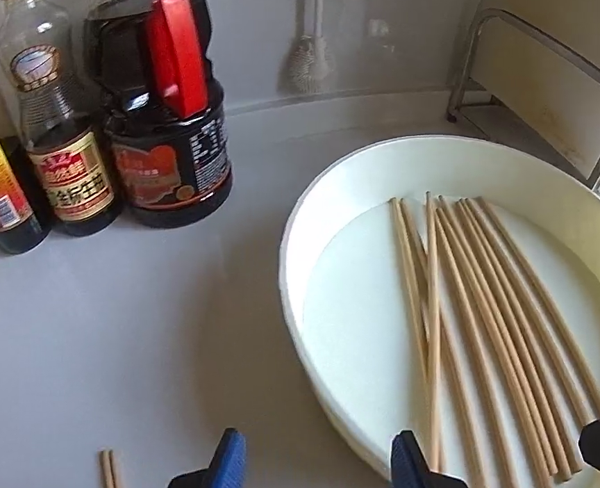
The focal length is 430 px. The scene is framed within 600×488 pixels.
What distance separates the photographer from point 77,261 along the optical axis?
34.3cm

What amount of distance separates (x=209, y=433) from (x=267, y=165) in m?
0.271

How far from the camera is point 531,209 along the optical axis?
344 millimetres

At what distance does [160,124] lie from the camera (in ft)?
0.969

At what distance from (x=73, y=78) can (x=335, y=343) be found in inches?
10.88

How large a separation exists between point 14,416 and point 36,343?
0.062m

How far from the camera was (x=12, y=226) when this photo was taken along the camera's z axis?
0.325m

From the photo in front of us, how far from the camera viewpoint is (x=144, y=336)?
0.293 metres

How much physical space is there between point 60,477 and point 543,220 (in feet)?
1.430

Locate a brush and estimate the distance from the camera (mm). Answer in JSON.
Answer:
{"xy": [310, 61], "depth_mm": 396}

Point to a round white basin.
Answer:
(298, 257)

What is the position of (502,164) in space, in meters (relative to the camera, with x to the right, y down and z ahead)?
(0.171, -0.075, 0.335)

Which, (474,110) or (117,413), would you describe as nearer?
(117,413)

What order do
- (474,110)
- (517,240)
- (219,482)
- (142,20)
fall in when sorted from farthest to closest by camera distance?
(474,110) → (517,240) → (142,20) → (219,482)

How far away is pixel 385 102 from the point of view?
0.472 m

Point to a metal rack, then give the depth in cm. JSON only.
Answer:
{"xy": [555, 46], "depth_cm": 31.6}

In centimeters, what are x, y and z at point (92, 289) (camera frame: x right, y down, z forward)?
(-17.2, 3.1, 32.2)

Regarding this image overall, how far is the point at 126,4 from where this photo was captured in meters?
0.232

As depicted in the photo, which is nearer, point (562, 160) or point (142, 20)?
point (142, 20)

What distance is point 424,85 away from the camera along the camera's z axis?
1.564ft
